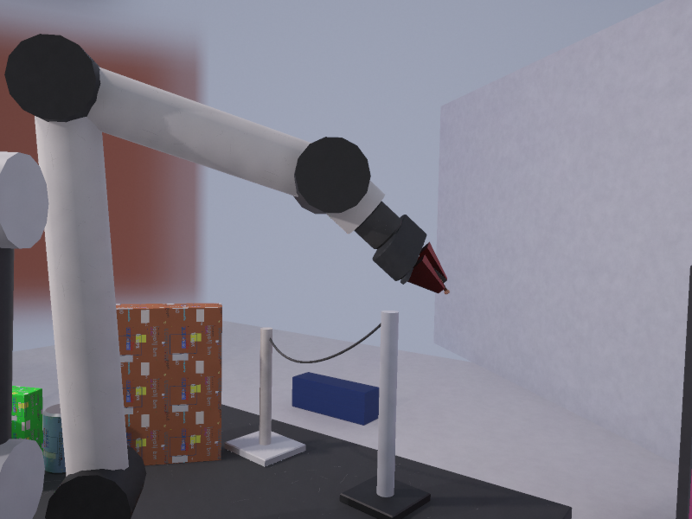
What is the depth value of the spot at pixel (7, 291)? (Unit: m) A rough figure will do.
0.54 m

How far does the camera sit from the box located at (172, 380)? (Unit: m) A rough figure will do.
1.05 m

For this image, determine the depth of the spot at pixel (148, 464). (Unit: m) A rough figure will do.
1.05 m

Is the camera closer to the spot at pixel (225, 429) than to the spot at pixel (256, 156)? (yes/no)
no

What's the distance from my viewpoint to the spot at pixel (191, 469)? (Unit: m) A rough figure will do.
1.03 m

